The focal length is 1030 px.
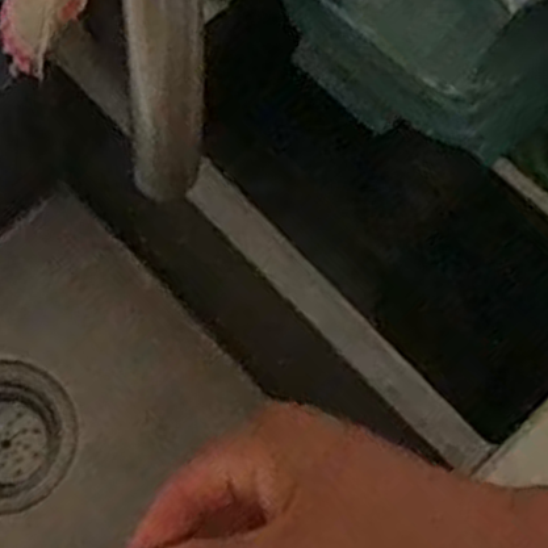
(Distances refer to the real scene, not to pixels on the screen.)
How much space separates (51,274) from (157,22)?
51.6cm

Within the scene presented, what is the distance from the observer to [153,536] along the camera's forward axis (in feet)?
1.352

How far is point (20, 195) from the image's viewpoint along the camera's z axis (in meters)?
0.768

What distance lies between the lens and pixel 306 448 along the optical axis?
0.400 metres

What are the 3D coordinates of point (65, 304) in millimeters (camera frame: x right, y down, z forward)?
(-161, 23, 781)

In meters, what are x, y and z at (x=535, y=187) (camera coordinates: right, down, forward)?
(0.155, -0.053, 0.630)

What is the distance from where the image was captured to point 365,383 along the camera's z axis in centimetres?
60.1

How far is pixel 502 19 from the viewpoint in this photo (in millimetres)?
599

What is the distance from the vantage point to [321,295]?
1.985 ft

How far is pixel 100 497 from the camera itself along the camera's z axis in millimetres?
756

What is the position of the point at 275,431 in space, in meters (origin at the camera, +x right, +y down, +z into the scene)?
(0.000, 0.060, 0.403)

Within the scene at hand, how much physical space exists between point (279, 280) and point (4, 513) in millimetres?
291

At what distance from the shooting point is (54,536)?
742mm

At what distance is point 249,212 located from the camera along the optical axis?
61.2cm
